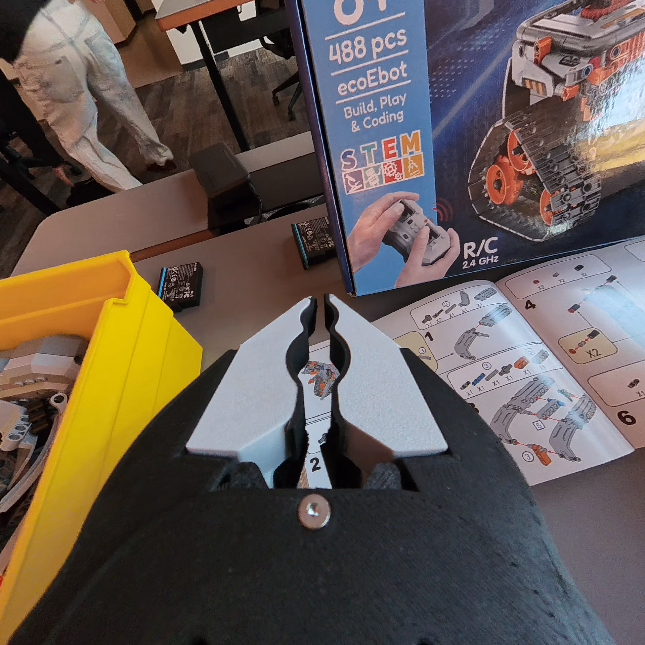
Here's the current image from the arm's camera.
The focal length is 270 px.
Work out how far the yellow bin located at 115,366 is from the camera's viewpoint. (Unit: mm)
132 mm.
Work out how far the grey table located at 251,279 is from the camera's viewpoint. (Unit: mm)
268 mm.
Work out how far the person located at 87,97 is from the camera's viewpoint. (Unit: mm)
1450 mm.
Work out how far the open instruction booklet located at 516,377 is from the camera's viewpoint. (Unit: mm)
160 mm.
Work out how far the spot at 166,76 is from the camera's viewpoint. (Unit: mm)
3368 mm.
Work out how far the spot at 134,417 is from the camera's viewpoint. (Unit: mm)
141 mm.
